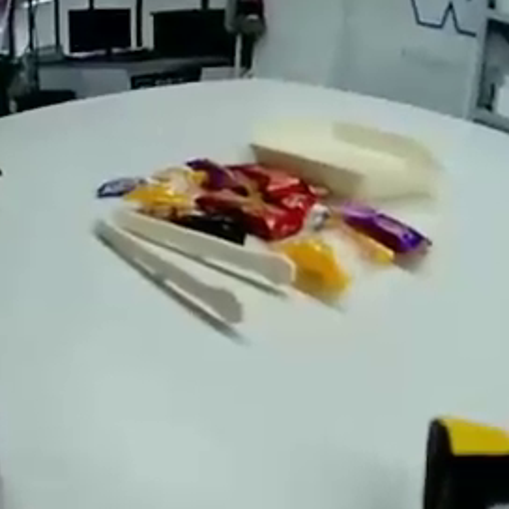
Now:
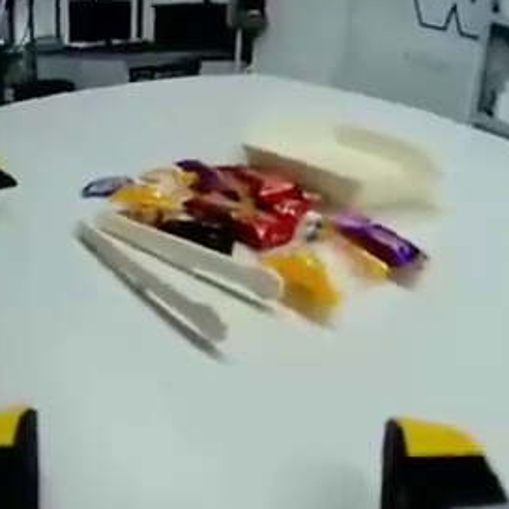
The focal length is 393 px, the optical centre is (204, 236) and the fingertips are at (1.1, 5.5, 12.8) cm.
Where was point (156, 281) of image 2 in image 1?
[174, 271]
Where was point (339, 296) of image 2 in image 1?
[348, 279]
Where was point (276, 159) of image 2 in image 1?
[281, 157]
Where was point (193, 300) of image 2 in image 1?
[210, 285]
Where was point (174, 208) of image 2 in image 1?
[187, 205]
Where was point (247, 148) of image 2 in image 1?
[254, 147]
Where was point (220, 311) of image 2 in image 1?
[236, 295]
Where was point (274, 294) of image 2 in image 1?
[286, 279]
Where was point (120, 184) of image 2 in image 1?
[133, 185]
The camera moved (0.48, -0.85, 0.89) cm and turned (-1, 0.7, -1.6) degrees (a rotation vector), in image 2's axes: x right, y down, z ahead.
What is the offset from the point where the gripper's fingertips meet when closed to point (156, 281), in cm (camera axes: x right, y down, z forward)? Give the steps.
In image 1: (174, 271)
Lens distortion: small
Without the rotation = (174, 271) rotated by (1, -0.7, 1.6) degrees = (168, 263)
Parallax in y = 263 - 281 = -18 px
Pixels from centre = 263 - 236 = 27 px
Depth = (focal length · move down - pixels from centre · move ahead) / parallax = (393 · (-0.85) - 27 · 0.89) / (-18) = (-334.05 - 24.03) / (-18) = -358.08 / (-18) = 19.9 cm
Right of the camera = (x - centre x) · depth / focal length = (156 - 204) · 19.9 / 393 = -2.4 cm
Down from the camera = (y - centre y) · depth / focal length = (281 - 236) · 19.9 / 393 = 2.3 cm
Offset = (right, down, depth) - fingertips = (-2.4, 2.3, 19.9) - (1.1, 5.5, 12.8) = (-3.5, -3.2, 7.1) cm
Between the fingers? no
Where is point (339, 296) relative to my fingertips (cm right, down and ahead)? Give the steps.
In image 1: (348, 279)
Lens distortion: small
Without the rotation = (348, 279) rotated by (1, -0.7, 1.6) degrees = (341, 276)
Parallax in y = 276 - 296 = -20 px
Pixels from centre = 276 - 236 = 40 px
Depth = (focal length · move down - pixels from centre · move ahead) / parallax = (393 · (-0.85) - 40 · 0.89) / (-20) = (-334.05 - 35.6) / (-20) = -369.65 / (-20) = 18.5 cm
Right of the camera ≈ 6.7 cm
Down from the camera ≈ 3.0 cm
Offset = (right, down, depth) - fingertips = (6.7, 3.0, 18.5) - (1.1, 5.5, 12.8) = (5.6, -2.5, 5.7) cm
Between the fingers? no
